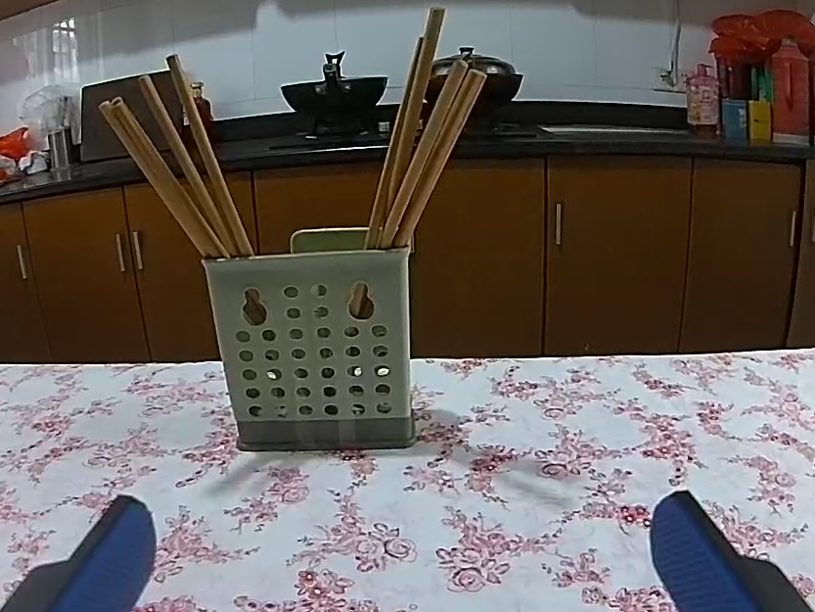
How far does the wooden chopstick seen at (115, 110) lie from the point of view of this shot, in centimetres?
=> About 29.4 centimetres
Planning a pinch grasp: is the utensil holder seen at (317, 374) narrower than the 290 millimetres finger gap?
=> Yep
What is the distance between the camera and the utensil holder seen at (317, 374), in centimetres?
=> About 40.1 centimetres
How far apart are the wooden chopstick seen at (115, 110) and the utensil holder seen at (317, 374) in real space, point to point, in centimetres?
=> About 21.4 centimetres
